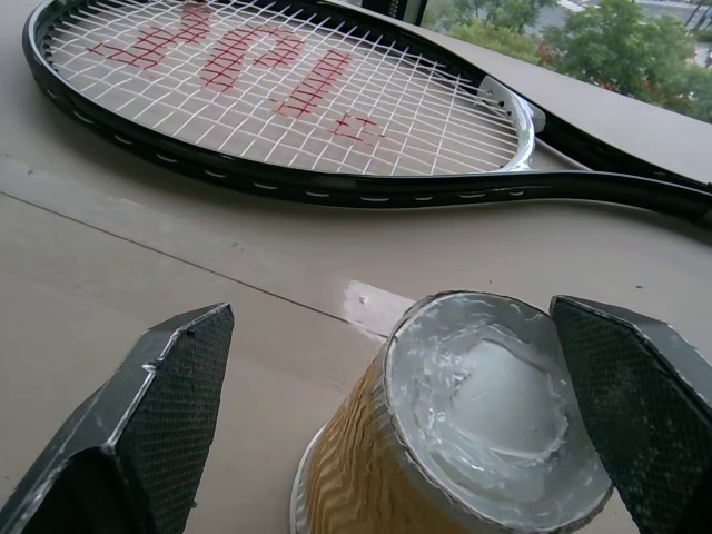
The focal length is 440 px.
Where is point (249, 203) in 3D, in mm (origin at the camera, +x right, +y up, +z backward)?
(-54, 34, -233)

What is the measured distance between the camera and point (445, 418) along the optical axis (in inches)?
3.38

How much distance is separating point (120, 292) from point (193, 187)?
7.3 centimetres

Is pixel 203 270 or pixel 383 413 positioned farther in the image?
pixel 203 270

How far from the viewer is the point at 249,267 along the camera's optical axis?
204mm

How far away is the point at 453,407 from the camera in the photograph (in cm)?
8.8

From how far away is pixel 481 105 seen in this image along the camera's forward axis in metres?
0.331

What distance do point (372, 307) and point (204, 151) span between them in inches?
4.49

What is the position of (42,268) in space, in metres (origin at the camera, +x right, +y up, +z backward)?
(-0.132, -0.001, -0.184)

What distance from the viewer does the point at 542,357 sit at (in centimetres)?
9.9

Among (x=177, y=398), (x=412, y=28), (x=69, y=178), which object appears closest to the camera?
(x=177, y=398)

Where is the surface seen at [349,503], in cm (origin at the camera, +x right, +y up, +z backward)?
(0.0, -5.5, -10.2)

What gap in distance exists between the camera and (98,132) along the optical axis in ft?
0.773

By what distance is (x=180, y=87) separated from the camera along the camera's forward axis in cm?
28.2

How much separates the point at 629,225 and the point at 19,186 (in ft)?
1.151

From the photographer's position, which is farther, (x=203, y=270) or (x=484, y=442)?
(x=203, y=270)

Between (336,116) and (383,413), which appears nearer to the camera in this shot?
(383,413)

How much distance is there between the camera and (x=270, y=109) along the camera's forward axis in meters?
0.283

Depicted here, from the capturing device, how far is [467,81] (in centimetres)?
34.6

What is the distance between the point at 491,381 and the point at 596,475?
0.087 feet

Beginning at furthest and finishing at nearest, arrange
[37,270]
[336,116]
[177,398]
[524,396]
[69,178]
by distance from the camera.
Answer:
[336,116], [69,178], [37,270], [524,396], [177,398]

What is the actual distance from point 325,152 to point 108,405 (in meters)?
0.219

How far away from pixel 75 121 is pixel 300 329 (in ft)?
0.618
